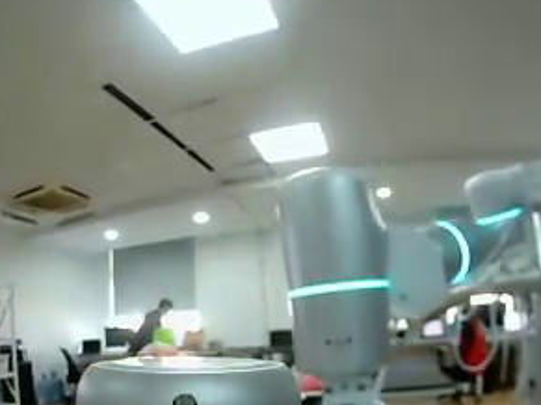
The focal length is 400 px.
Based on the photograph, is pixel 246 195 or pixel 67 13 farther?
pixel 246 195

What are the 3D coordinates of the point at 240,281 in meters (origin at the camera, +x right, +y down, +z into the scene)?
(-0.399, 1.070, 5.259)

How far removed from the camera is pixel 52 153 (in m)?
3.09

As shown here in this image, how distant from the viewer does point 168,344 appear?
2.31 metres

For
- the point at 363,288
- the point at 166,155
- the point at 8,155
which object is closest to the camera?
the point at 363,288

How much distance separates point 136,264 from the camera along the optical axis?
17.989ft

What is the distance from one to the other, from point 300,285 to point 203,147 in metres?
3.31

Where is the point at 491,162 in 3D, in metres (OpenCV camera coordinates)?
(2.590, -0.611, 4.110)

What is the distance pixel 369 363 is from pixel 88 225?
5.07 meters

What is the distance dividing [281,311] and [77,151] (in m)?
3.28

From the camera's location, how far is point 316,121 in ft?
10.82

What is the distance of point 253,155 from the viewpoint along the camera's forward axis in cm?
380.5

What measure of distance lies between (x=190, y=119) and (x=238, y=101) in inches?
17.12

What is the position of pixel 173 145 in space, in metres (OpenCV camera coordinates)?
(-0.837, -0.525, 3.438)

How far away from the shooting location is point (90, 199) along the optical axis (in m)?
4.28

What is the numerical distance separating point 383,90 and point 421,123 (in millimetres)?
701

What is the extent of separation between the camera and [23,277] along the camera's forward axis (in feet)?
15.02

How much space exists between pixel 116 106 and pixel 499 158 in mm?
3953

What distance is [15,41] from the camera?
1793mm

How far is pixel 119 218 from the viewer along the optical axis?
4715 millimetres

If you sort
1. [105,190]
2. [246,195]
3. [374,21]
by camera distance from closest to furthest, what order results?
1. [374,21]
2. [105,190]
3. [246,195]

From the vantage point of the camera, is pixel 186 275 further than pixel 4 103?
Yes

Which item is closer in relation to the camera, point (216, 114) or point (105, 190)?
point (216, 114)
